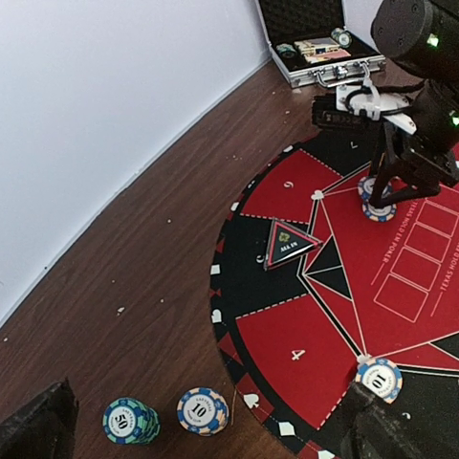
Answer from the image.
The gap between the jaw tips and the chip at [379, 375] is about 19.8 centimeters.
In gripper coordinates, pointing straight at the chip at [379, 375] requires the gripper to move down.
